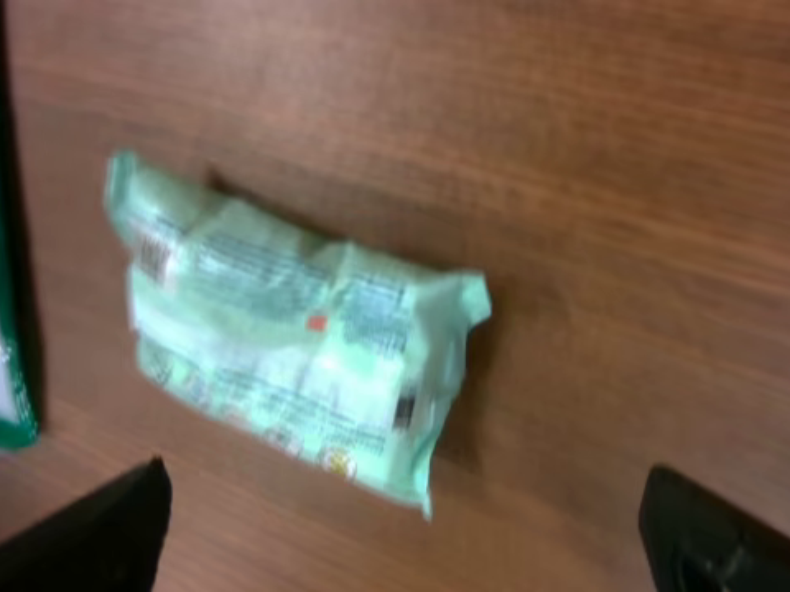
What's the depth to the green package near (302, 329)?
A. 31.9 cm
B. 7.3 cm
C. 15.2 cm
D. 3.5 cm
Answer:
C.
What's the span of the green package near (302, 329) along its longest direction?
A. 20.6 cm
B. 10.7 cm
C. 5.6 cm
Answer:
B.
